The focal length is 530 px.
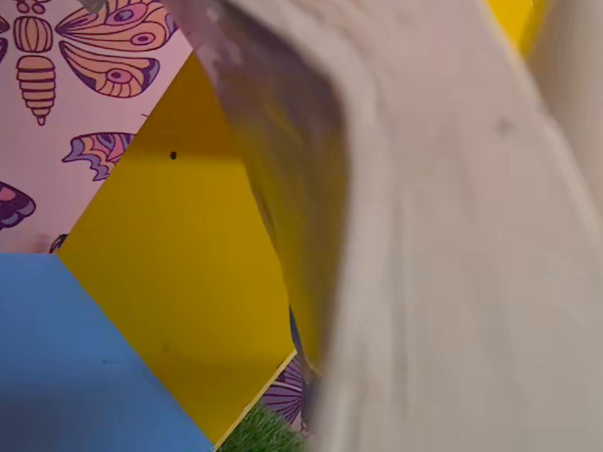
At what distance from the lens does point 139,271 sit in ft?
1.483

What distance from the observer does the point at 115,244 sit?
463mm

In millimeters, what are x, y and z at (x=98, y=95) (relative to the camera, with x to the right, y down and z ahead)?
(-207, -126, 646)

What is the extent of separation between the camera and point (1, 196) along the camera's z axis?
0.648 m

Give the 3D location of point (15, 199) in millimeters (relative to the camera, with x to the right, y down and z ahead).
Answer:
(-300, -21, 663)

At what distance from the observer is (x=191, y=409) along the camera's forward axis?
420 mm

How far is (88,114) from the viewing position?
65.4 cm

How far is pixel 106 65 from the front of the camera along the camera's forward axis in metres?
0.629

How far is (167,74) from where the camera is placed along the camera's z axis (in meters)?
0.688

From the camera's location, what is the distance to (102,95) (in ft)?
2.131

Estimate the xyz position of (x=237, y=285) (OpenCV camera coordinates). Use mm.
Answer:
(-44, 43, 411)

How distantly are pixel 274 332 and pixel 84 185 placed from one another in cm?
40.9

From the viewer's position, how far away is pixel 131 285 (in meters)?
0.454
